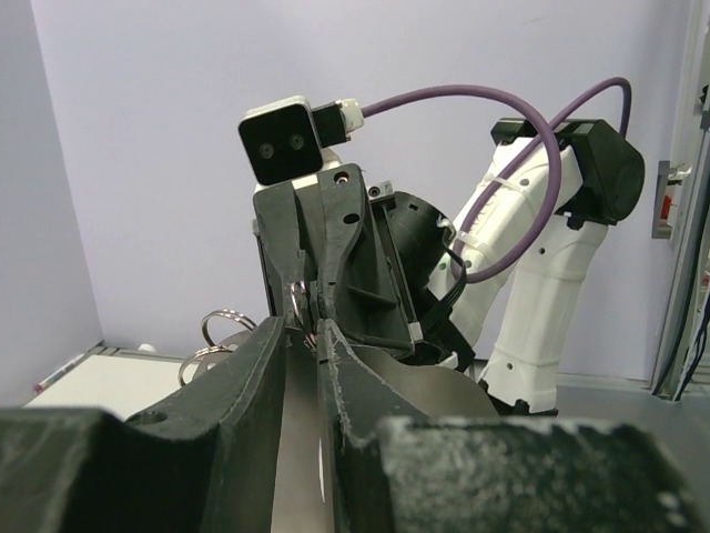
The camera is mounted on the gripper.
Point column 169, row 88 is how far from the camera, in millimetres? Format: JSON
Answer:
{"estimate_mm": 787}
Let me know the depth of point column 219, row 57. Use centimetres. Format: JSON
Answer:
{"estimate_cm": 76}
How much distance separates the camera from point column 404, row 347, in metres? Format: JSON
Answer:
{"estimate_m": 0.21}
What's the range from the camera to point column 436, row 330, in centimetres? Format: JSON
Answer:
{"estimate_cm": 35}
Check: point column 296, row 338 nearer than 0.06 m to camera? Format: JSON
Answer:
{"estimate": false}
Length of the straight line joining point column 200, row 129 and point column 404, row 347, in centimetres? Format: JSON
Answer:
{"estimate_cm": 71}
